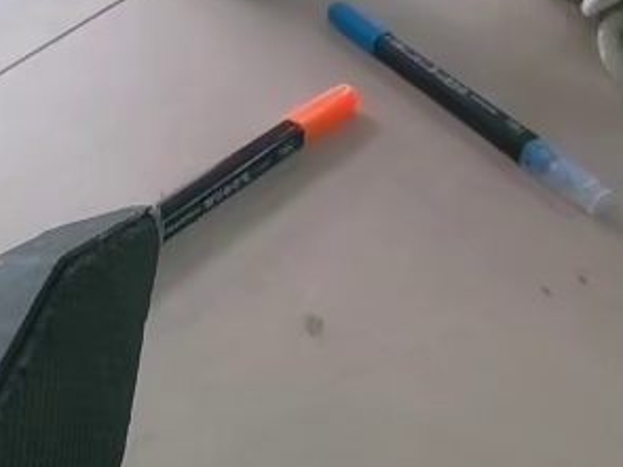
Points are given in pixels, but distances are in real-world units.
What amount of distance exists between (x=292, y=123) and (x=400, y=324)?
3.31 inches

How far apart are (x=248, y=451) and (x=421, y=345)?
2.16 inches

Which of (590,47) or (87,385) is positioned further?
(590,47)

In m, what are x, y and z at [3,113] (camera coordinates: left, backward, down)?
(0.106, -0.291, -0.042)

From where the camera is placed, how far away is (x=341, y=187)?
0.886ft

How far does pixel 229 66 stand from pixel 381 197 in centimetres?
9.0

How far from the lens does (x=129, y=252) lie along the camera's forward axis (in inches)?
3.47

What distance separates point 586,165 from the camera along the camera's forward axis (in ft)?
0.926

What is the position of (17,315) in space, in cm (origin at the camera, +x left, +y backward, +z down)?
(2.4, -7.1, 0.7)

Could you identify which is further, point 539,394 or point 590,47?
point 590,47

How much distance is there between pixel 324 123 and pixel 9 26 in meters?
0.139

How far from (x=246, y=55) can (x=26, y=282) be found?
26.0 centimetres

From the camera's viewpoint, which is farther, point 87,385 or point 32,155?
point 32,155

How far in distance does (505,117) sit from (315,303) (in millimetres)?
104

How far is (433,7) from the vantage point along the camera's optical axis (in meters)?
0.359

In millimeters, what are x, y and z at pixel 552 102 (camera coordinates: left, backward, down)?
(-92, -309, -50)

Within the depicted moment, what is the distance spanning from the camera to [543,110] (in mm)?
304

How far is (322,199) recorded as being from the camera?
0.871ft

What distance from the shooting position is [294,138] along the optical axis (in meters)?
0.277

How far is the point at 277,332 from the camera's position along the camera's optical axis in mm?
226

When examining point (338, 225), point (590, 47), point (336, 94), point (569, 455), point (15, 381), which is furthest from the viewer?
point (590, 47)

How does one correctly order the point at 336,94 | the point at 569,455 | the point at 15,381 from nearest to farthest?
1. the point at 15,381
2. the point at 569,455
3. the point at 336,94

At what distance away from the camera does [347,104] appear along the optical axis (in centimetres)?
29.2
